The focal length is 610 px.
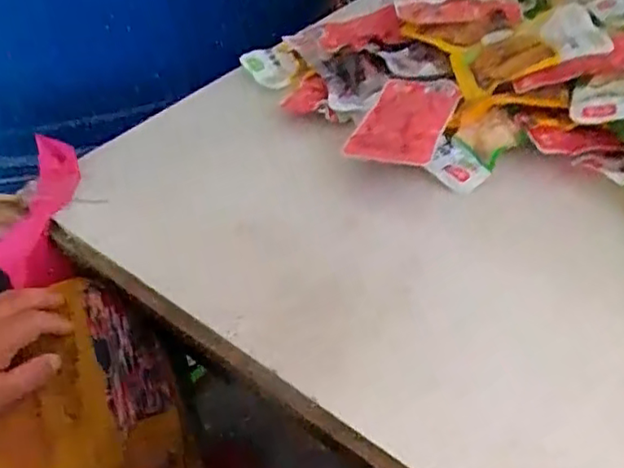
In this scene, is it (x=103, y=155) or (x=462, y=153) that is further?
(x=103, y=155)

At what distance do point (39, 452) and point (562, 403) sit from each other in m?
0.34

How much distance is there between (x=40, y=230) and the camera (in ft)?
1.77

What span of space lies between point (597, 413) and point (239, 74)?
0.51 metres

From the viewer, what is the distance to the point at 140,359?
1.721 feet

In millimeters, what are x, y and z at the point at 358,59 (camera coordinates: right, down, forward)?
(49, -185, 650)

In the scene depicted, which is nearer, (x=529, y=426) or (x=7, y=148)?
(x=529, y=426)

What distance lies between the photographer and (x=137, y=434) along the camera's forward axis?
1.738 feet

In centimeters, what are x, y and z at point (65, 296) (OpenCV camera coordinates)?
(-19.6, 4.9, 48.6)

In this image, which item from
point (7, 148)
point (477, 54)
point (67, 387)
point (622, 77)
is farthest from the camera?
point (7, 148)

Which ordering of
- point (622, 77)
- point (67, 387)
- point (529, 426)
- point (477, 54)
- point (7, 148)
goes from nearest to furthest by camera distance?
point (529, 426) → point (67, 387) → point (622, 77) → point (477, 54) → point (7, 148)

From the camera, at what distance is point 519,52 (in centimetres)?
58.5

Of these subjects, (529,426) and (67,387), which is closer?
(529,426)

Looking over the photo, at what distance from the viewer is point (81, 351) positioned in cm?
47.2

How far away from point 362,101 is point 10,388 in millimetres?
392

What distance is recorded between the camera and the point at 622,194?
0.50 metres

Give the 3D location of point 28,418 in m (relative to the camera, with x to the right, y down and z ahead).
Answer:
(-0.195, 0.127, 0.421)

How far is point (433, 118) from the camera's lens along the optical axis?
1.830 feet

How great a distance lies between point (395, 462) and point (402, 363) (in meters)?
0.07

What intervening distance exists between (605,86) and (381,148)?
0.20 meters

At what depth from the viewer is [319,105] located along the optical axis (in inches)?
23.48

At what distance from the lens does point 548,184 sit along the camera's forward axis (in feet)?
1.70

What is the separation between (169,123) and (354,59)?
22.5 cm
